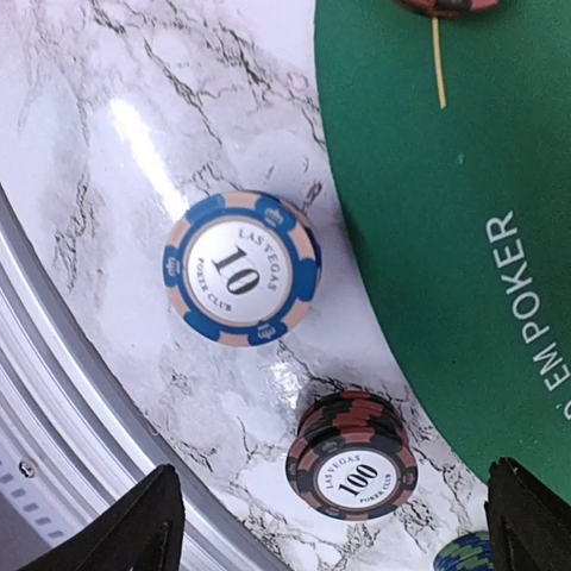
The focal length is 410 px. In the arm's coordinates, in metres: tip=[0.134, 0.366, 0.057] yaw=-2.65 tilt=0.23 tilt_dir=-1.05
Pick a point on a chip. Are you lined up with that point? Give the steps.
Chip: pixel (240, 256)
Going straight down, the gripper lands at: (337, 435)
Offset right in the image ≈ -0.022 m
Offset up in the image ≈ 0.056 m
Image right, in the arm's axes = (cos(yaw), sin(yaw)) = (cos(-2.65), sin(-2.65)) = (-0.882, -0.472)
Image up, in the arm's axes = (-sin(yaw), cos(yaw)) = (0.472, -0.882)
Move = offset right · image right + offset up · image up = -0.022 · (-0.882, -0.472) + 0.056 · (0.472, -0.882) = (0.046, -0.039) m
New position = tip + move = (0.134, 0.366) + (0.046, -0.039) = (0.180, 0.327) m
Distance to move = √(0.046² + (-0.039)²) = 0.060 m
Lined up (within 0.02 m)? 0.060 ≥ 0.02, so no
